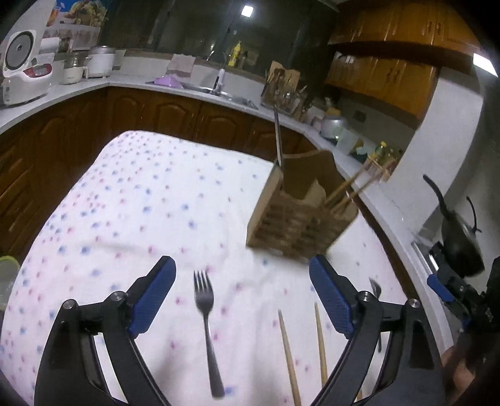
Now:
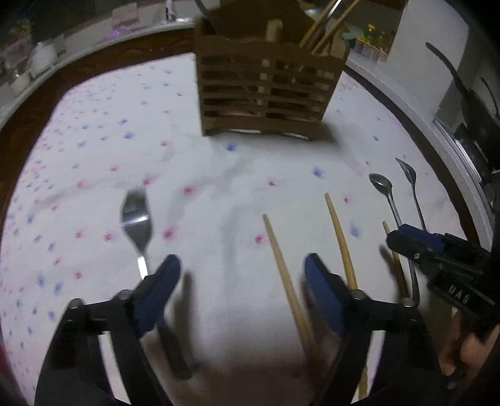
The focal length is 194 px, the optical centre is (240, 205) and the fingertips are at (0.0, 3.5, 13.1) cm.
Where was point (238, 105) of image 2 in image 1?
[277, 235]
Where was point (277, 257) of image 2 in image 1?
[283, 335]
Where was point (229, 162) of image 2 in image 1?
[263, 273]
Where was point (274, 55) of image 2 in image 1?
[312, 214]
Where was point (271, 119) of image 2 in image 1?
[293, 249]
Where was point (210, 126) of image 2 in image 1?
[254, 243]
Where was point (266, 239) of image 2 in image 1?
[278, 324]
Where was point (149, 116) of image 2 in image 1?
[207, 212]
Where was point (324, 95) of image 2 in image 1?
[331, 240]
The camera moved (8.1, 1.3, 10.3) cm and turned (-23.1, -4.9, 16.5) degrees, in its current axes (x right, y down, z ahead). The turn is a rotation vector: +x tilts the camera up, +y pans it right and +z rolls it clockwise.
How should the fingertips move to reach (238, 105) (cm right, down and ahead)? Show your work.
Match in image 1: (277, 235)
Lens distortion: small
Corrected for the turn = (277, 235) rotated by (23.1, 4.9, -16.5) degrees = (292, 141)
Parallax in x = 292 - 238 = 54 px
Pixels from centre = 292 - 240 = 52 px
Depth = (focal length * move right - pixels from centre * move ahead) / parallax = (194 * 8.1 - 52 * 10.3) / 54 = (1571.4 - 535.6) / 54 = 1035.8 / 54 = 19.2 cm
Right of the camera: about -0.2 cm
Down from the camera: about -11.0 cm
Offset = (right, down, depth) - fingertips = (-0.2, -11.0, 19.2) - (0.0, 3.5, 13.1) = (-0.2, -14.5, 6.1) cm
Is that point where the fingertips would close? no
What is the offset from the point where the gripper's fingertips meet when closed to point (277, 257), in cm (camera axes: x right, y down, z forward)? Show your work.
Match in image 1: (283, 335)
Lens distortion: too large to triangulate
Depth: about 14.6 cm
Right of the camera: about 2.9 cm
Down from the camera: about 4.1 cm
Offset = (right, down, depth) - fingertips = (2.9, 4.1, 14.6) - (0.0, 3.5, 13.1) = (2.9, 0.6, 1.5) cm
Is that point where the fingertips would close? maybe
